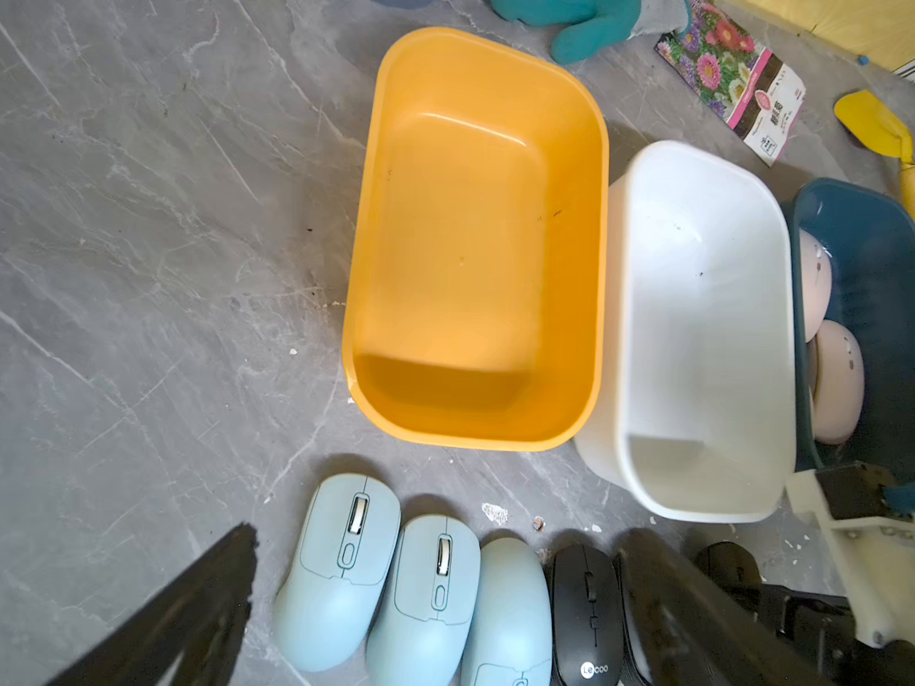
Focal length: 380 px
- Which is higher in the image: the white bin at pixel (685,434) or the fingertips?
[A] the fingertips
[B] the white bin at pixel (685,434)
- B
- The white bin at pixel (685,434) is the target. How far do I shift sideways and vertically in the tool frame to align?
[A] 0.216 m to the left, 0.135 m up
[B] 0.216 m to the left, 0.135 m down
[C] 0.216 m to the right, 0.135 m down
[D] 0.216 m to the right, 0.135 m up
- C
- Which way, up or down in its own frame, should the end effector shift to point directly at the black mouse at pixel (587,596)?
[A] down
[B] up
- A
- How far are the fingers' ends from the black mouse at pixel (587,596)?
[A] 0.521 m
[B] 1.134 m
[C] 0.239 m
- C
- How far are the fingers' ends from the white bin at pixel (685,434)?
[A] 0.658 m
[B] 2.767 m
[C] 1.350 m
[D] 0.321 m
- D
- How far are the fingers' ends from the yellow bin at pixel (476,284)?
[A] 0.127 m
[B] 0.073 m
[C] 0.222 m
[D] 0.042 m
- C
